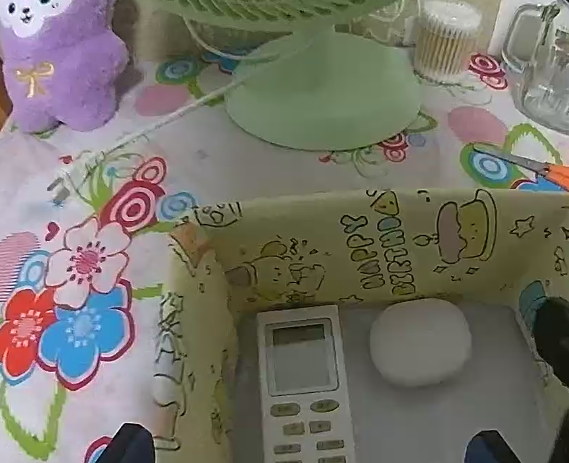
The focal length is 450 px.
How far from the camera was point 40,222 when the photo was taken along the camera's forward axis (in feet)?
1.08

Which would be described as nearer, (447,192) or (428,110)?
(447,192)

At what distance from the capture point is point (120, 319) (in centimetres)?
26.9

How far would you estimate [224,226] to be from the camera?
7.50 inches

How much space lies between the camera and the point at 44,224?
0.33 metres

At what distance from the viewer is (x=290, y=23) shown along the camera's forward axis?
0.26 metres

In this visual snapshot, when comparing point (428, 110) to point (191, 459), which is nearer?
point (191, 459)

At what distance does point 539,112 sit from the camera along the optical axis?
35.7cm

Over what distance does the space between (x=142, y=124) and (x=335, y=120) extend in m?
0.17

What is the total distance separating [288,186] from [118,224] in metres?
0.13

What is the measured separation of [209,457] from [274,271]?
3.73 inches

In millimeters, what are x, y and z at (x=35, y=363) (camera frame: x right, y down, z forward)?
(-168, 81, 253)

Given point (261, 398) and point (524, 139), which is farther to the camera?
point (524, 139)

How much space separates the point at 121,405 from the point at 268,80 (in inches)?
11.12

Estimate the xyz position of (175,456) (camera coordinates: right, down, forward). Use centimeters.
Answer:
(-3.7, 7.3, 13.0)

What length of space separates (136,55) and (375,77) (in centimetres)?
26.5

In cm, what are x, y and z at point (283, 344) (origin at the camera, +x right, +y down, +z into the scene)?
(-0.1, 5.8, 22.3)

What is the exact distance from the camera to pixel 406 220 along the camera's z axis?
19.4cm

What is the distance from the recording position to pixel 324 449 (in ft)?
0.61

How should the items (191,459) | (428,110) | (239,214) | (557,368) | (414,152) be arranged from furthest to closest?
(428,110) → (414,152) → (239,214) → (191,459) → (557,368)

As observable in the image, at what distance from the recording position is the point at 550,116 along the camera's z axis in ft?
1.15

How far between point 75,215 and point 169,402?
0.24 m

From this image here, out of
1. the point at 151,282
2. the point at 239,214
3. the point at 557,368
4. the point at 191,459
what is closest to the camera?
the point at 557,368
